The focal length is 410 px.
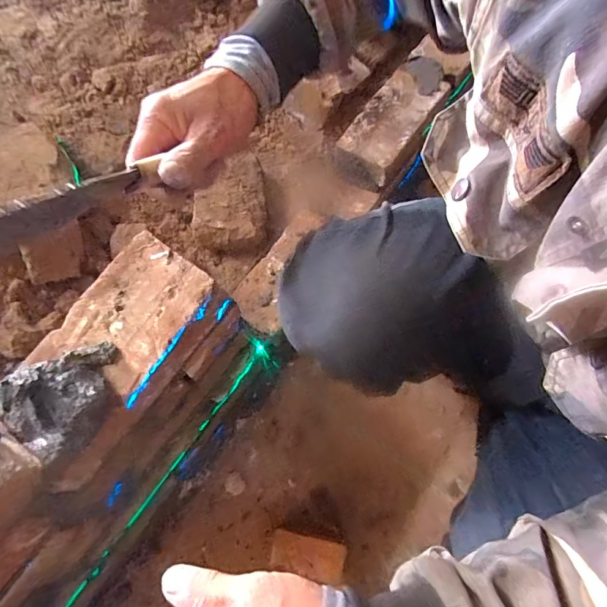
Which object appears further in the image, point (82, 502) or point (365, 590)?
point (365, 590)

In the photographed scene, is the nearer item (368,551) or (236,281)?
(368,551)

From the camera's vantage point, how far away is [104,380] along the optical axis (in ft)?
1.208

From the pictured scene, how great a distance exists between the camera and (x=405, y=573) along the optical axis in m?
0.274

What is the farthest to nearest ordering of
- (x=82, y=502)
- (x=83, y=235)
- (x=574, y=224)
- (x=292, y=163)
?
(x=292, y=163), (x=83, y=235), (x=82, y=502), (x=574, y=224)

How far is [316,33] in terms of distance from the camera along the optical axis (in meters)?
0.353

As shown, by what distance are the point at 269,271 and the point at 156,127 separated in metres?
0.408

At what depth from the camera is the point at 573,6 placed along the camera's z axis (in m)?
0.199

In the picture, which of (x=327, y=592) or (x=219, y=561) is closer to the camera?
(x=327, y=592)

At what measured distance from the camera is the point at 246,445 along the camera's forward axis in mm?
680

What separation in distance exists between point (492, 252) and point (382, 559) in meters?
0.528

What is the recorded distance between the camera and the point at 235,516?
2.120 feet

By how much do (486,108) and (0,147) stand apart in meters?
0.878

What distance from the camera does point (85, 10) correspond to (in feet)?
3.176

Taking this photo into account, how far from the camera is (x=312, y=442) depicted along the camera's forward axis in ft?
2.234

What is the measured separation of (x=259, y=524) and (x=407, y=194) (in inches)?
27.58

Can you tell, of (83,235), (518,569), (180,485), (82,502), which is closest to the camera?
(518,569)

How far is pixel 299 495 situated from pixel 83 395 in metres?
0.424

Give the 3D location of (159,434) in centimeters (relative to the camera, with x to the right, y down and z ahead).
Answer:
(-17.1, 15.6, 48.3)

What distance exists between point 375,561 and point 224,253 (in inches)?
23.74

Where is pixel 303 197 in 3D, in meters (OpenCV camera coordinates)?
(0.001, -0.242, 0.933)

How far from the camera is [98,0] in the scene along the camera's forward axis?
3.234 ft

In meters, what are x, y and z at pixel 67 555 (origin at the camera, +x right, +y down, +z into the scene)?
(-0.261, 0.279, 0.450)
